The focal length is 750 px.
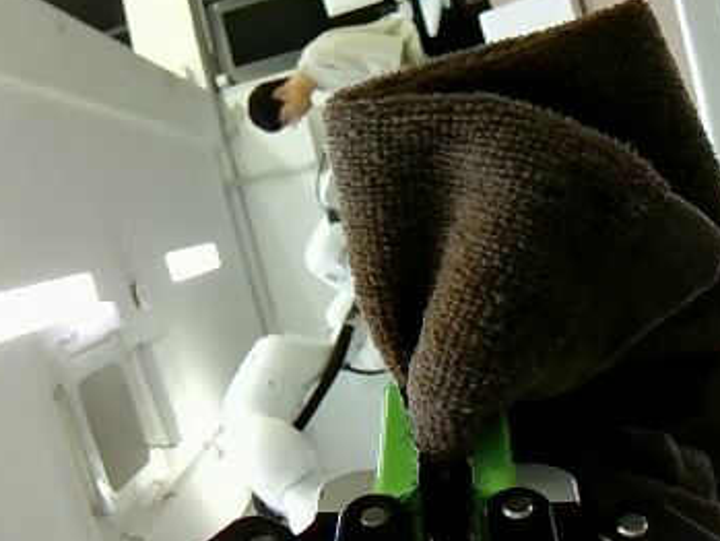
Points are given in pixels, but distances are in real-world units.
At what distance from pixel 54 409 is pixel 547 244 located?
10.097 feet

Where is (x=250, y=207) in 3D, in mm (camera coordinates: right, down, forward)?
(-977, -551, 6648)

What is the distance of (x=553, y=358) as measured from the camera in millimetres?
119

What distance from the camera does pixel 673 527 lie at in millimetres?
92

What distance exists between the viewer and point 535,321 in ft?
0.379

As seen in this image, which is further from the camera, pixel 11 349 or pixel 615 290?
pixel 11 349

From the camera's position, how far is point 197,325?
4786 mm

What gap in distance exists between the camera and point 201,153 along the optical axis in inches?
232.24

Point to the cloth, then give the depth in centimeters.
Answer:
(551, 290), 11.5 centimeters

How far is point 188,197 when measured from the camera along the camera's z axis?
5.332 meters

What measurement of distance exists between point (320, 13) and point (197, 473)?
14.445ft

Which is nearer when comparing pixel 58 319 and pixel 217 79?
pixel 58 319

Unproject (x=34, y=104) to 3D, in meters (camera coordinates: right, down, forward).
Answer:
(-1.568, -0.760, 3.309)

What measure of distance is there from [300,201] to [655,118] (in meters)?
6.587

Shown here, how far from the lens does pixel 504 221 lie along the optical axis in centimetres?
11.4

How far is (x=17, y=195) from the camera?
9.851 ft

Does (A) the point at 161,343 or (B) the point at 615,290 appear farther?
(A) the point at 161,343
